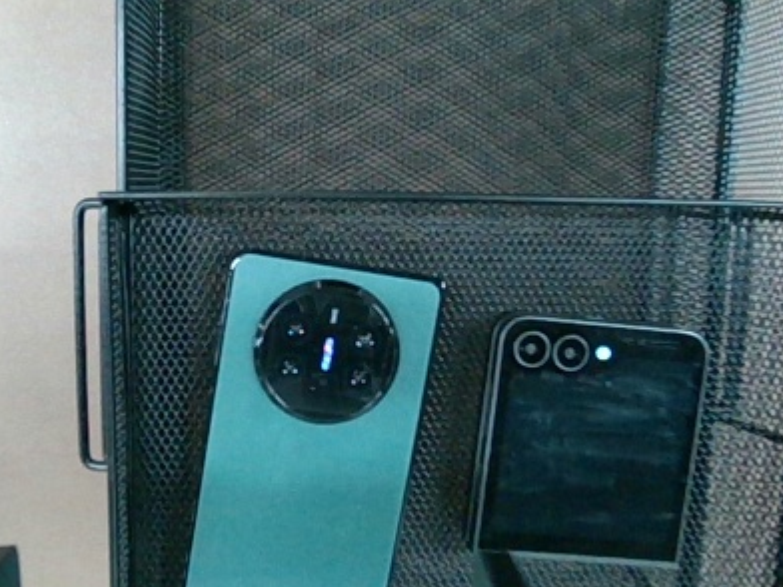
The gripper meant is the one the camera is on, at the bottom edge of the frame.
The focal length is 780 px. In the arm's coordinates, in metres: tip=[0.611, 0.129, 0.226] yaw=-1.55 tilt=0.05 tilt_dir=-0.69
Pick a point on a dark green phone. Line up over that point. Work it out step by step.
Dark green phone: at (308, 486)
Where the gripper would land: (260, 447)
Offset right in the picture: about 0.016 m
Offset up in the picture: about -0.013 m
Picture right, in the arm's axes = (cos(yaw), sin(yaw)) = (cos(-1.55), sin(-1.55)) = (0.021, -1.000)
Picture up, in the arm's axes = (-sin(yaw), cos(yaw)) = (1.000, 0.021)
Move = offset right * picture right + offset up * picture up = 0.016 * (0.021, -1.000) + (-0.013) * (1.000, 0.021) = (-0.013, -0.016) m
Goal = tip + move = (0.611, 0.129) + (-0.013, -0.016) = (0.598, 0.113) m
Length of the move = sqrt((-0.013)^2 + (-0.016)^2) = 0.021 m
Lined up before the move (within 0.02 m)? 0.021 >= 0.02, so no
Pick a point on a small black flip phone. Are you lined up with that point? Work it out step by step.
Small black flip phone: at (590, 438)
Where the gripper would land: (260, 447)
Offset right in the picture: about 0.111 m
Offset up in the picture: about 0.002 m
Picture right, in the arm's axes = (cos(yaw), sin(yaw)) = (cos(-1.55), sin(-1.55)) = (0.021, -1.000)
Picture up, in the arm's axes = (-sin(yaw), cos(yaw)) = (1.000, 0.021)
Move = offset right * picture right + offset up * picture up = 0.111 * (0.021, -1.000) + 0.002 * (1.000, 0.021) = (0.004, -0.111) m
Goal = tip + move = (0.611, 0.129) + (0.004, -0.111) = (0.615, 0.018) m
Length of the move = sqrt(0.004^2 + (-0.111)^2) = 0.111 m
Lined up (within 0.02 m)? 0.111 >= 0.02, so no
